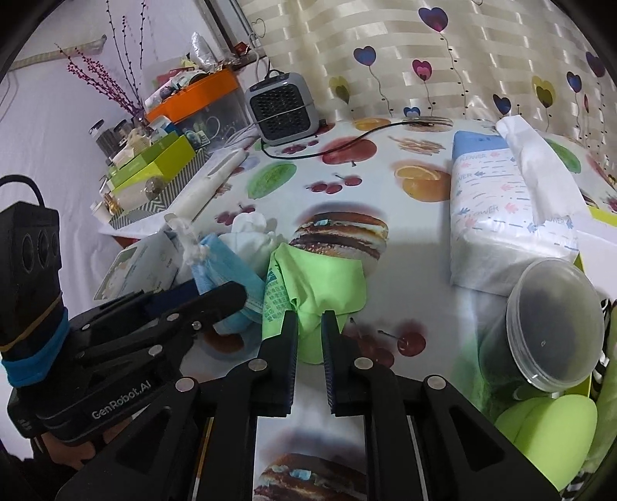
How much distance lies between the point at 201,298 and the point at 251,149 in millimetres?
441

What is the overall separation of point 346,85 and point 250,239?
45.6cm

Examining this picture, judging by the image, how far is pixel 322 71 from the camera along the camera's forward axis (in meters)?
0.42

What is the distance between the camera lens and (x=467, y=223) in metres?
0.11

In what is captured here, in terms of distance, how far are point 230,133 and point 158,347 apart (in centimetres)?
69.5

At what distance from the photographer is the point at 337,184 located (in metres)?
0.27

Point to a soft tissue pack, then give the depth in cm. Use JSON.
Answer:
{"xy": [501, 216], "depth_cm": 9.6}

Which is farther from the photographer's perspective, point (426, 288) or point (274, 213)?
point (274, 213)

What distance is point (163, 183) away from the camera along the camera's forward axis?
1.484 feet

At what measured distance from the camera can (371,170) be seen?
27.1 centimetres

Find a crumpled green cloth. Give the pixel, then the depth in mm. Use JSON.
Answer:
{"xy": [320, 285], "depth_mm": 155}

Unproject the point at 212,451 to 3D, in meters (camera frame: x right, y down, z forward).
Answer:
(-0.023, 0.047, 0.040)

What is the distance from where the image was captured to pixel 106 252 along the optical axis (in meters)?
0.79

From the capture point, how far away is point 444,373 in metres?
0.12

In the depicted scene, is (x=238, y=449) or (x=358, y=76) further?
(x=358, y=76)

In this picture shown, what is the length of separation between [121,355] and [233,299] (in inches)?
2.95

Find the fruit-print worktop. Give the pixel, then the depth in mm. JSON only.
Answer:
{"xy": [417, 254], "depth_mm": 177}

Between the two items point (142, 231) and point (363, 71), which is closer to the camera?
point (363, 71)

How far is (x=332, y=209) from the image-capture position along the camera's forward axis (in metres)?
0.25

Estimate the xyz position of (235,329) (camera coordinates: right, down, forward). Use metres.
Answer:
(-0.054, 0.054, 0.168)
